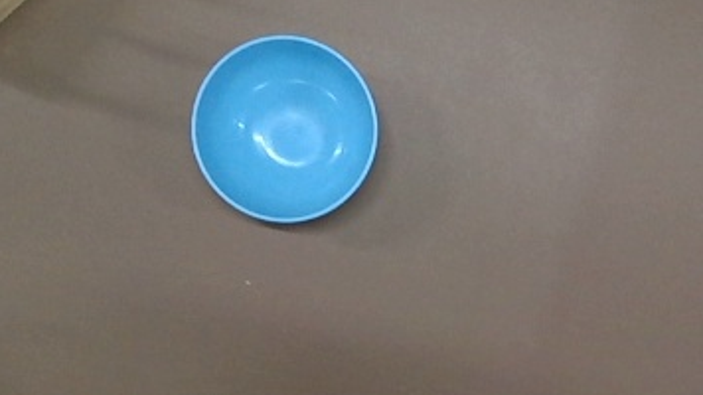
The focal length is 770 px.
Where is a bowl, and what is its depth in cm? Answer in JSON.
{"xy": [285, 125], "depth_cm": 58.7}
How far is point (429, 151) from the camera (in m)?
0.604
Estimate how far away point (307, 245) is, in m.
0.608
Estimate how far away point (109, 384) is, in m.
0.613
